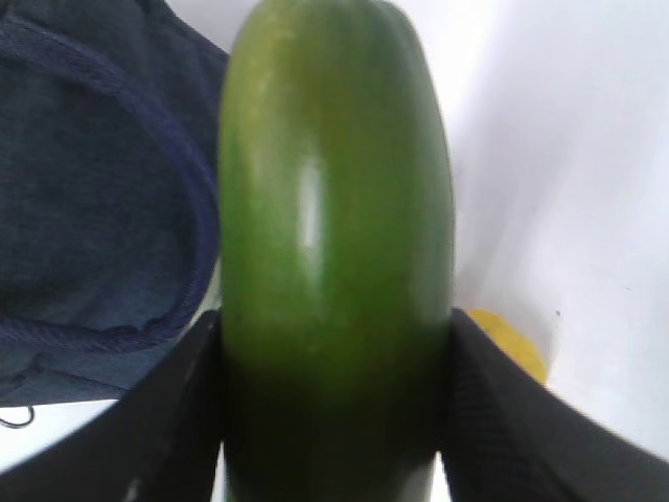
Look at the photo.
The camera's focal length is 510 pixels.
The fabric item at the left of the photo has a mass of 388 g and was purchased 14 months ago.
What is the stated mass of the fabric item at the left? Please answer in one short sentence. The stated mass of the fabric item is 388 g.
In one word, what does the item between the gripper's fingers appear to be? Cucumber
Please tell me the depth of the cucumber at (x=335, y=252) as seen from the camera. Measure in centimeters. 8.1
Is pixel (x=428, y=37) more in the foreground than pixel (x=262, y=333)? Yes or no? no
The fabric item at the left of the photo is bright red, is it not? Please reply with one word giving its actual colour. Navy
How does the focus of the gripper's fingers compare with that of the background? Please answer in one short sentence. The gripper's fingers are blurred, whereas the background is in sharper focus.
